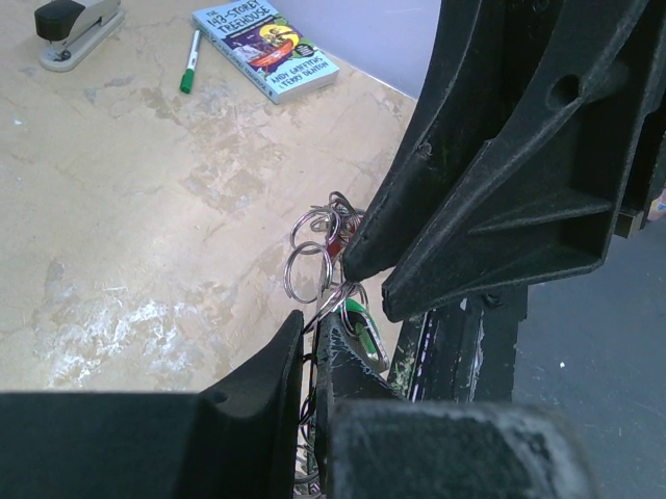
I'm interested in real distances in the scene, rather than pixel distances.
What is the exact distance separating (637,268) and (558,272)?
0.647 m

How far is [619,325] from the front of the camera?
1.840 feet

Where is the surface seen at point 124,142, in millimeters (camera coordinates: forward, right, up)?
(465, -248, 127)

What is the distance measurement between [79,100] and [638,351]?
786mm

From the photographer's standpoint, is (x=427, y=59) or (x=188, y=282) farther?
(x=427, y=59)

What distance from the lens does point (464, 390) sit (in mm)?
434

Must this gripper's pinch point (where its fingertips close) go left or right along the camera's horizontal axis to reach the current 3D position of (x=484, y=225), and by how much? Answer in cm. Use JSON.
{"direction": "right", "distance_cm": 5.3}

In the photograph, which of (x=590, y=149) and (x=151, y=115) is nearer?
(x=590, y=149)

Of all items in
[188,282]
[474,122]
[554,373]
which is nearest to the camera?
[474,122]

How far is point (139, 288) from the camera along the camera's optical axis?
0.385 metres

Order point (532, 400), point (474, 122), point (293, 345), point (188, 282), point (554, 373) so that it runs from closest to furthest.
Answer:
1. point (293, 345)
2. point (474, 122)
3. point (188, 282)
4. point (532, 400)
5. point (554, 373)

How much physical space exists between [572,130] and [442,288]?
64mm

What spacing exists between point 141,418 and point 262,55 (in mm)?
654

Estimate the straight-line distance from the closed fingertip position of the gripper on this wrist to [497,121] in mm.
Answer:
102

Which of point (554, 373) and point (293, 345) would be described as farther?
point (554, 373)

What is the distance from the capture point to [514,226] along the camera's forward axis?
0.414 ft

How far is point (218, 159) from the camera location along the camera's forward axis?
496 millimetres

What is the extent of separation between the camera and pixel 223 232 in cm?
44.5

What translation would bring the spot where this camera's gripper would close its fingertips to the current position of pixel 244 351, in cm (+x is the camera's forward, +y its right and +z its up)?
(23.8, -8.2, -7.0)

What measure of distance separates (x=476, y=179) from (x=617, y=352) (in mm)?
553

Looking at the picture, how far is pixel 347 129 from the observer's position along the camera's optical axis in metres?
0.605

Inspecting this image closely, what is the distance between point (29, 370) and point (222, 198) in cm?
24.4

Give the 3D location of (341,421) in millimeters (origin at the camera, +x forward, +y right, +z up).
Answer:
(32, 0, -13)

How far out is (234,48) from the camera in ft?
1.934

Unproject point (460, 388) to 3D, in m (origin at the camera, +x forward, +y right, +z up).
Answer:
(0.435, 0.132, -0.146)

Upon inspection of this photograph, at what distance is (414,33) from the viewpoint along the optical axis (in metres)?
0.678

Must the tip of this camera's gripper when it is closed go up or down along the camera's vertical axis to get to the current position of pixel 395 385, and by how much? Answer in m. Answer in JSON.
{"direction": "down", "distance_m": 0.114}
